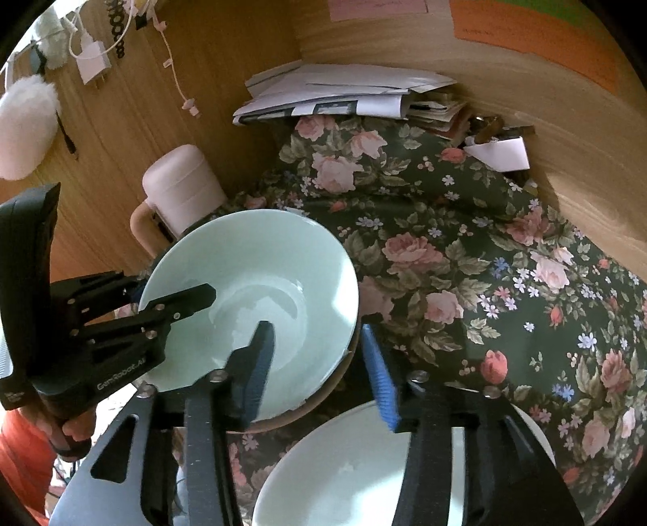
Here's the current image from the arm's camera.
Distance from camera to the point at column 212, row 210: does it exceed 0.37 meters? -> No
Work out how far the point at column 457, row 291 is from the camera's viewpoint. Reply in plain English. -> 0.198 meters or so.
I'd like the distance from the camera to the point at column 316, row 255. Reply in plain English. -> It's about 0.147 meters away.
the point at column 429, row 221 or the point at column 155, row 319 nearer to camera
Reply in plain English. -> Closer: the point at column 155, row 319
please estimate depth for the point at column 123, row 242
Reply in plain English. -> 0.261 meters, roughly.
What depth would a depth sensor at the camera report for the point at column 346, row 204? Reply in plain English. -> 0.301 meters or so.
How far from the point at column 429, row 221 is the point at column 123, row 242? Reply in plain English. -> About 0.386 meters apart.
